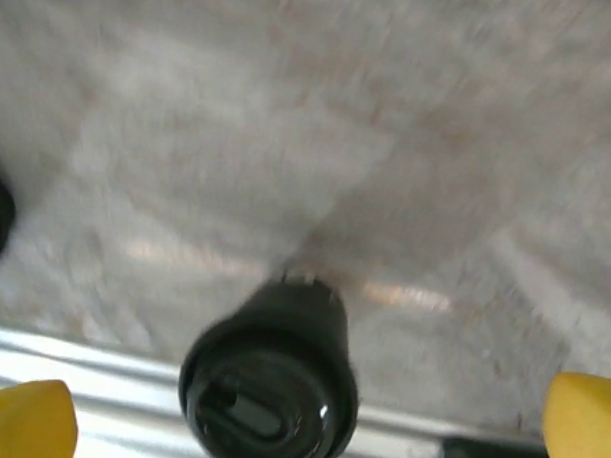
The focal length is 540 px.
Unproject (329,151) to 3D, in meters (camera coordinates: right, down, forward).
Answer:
(0.015, -0.049, 0.338)

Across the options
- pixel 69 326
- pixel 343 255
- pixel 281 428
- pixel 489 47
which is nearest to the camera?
pixel 281 428

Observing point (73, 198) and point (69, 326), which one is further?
point (69, 326)

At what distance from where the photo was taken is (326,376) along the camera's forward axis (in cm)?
24.8

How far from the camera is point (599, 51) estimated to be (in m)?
0.30

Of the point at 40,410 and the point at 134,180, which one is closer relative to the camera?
the point at 40,410

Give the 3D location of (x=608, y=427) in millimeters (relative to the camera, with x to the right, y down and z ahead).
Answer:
(43, 28, 77)

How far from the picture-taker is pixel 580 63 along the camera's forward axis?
303 mm

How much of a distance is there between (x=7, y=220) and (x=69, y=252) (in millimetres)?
46

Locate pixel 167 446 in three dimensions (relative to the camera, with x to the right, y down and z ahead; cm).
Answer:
(-10.6, 16.6, 41.9)

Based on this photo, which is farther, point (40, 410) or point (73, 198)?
point (73, 198)

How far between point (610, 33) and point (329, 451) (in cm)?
27.2

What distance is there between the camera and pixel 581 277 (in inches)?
13.24

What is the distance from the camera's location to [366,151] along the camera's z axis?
33.5cm

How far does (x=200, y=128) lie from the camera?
1.138ft

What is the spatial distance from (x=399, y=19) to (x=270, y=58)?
81 mm

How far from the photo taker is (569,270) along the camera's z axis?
336 mm

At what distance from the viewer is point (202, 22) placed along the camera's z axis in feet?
1.08

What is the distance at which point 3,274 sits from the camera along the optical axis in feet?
1.31

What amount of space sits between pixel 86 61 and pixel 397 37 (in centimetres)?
20.1

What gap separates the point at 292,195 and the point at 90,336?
0.623ft

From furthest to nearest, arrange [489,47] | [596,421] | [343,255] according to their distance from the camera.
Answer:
[343,255], [489,47], [596,421]

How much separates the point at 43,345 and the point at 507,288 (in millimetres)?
339
